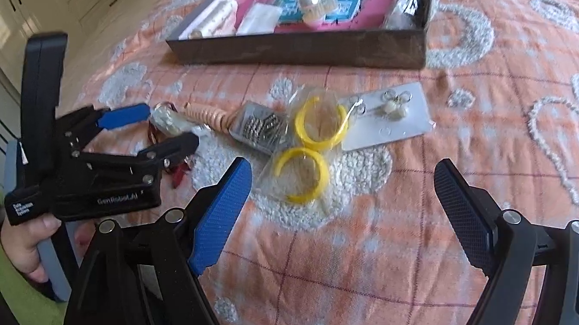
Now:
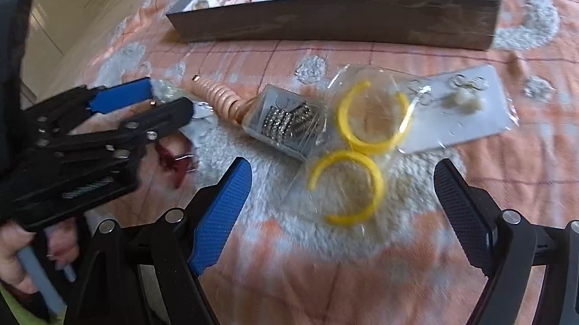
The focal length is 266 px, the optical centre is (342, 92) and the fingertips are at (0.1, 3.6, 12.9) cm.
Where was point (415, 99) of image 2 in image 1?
[351, 110]
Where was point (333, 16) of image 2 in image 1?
[298, 47]
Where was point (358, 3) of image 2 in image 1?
[317, 37]
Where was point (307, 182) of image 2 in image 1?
[273, 171]
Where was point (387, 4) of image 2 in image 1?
[338, 37]
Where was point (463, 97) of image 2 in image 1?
[390, 107]
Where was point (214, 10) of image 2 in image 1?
[205, 40]
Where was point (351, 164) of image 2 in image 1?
[304, 157]
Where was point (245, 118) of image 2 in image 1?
[231, 126]
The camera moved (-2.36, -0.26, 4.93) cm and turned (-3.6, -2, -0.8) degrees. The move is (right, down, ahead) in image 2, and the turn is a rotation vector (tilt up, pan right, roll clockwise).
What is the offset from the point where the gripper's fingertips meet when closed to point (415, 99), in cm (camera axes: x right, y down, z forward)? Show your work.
In image 1: (351, 110)
Lens distortion: small
Without the rotation = (351, 110) rotated by (3.6, 2, 0.8) degrees = (360, 93)
Disparity in x = 360 - 415 = -55 px
Pixels from centre = 360 - 342 = 18 px
Depth = (focal length * move right - pixels from centre * move ahead) / disparity = (266 * (-2.36) - 18 * 4.93) / (-55) = (-627.76 - 88.74) / (-55) = -716.5 / (-55) = 13.0 cm
Right of the camera = (x - centre x) * depth / focal length = (415 - 342) * 13.0 / 266 = 3.6 cm
Down from the camera = (y - centre y) * depth / focal length = (99 - 92) * 13.0 / 266 = 0.3 cm
From the fingertips = (right, down, depth) - fingertips = (3.6, 0.3, 13.0) - (0.1, 3.6, 12.9) = (3.5, -3.3, 0.1) cm
Between the fingers? no
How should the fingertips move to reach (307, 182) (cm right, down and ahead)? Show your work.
In image 1: (273, 171)
Lens distortion: small
Without the rotation = (273, 171) rotated by (3.6, 2, 0.8) degrees = (283, 152)
Disparity in y = 152 - 182 = -30 px
Pixels from centre = 152 - 92 = 60 px
Depth = (focal length * move down - pixels from centre * move ahead) / disparity = (266 * (-0.26) - 60 * 4.93) / (-30) = (-69.16 - 295.8) / (-30) = -364.96 / (-30) = 12.2 cm
Right of the camera ~ -1.7 cm
Down from the camera ~ 4.4 cm
From the fingertips = (right, down, depth) - fingertips = (-1.7, 4.4, 12.2) - (0.1, 3.6, 12.9) = (-1.8, 0.8, -0.7) cm
Between the fingers? yes
